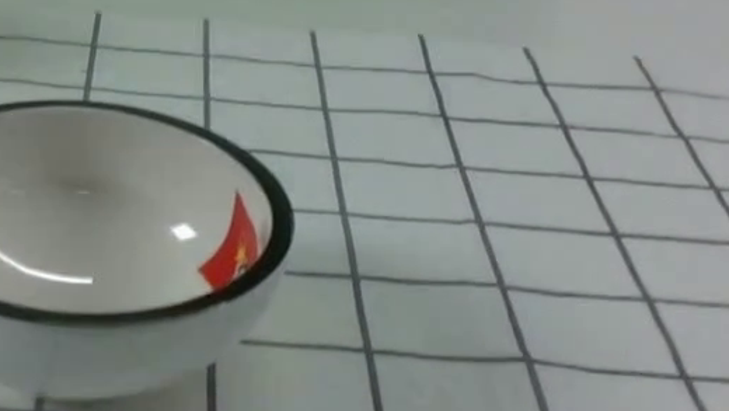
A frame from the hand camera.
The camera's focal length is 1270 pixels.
Operator: Which one's further back, point (104, 84) or point (226, 364)?
Robot: point (104, 84)
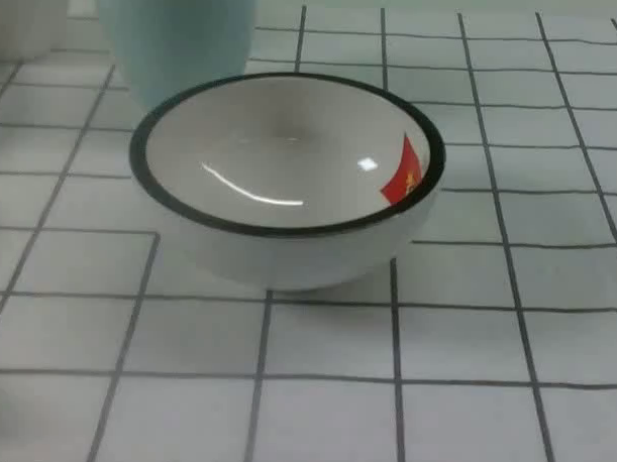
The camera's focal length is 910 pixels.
Operator: Which one's further back, point (478, 55) or point (562, 390)?
Robot: point (478, 55)
